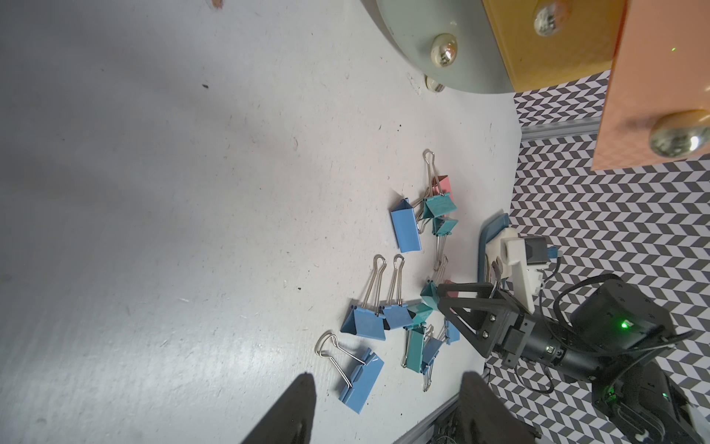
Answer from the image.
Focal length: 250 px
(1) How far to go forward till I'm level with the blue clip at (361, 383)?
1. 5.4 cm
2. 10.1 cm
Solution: 2
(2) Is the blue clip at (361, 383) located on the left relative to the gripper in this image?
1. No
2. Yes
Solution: 2
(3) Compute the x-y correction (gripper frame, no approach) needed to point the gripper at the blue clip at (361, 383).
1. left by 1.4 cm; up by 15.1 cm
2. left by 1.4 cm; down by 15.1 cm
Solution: 2
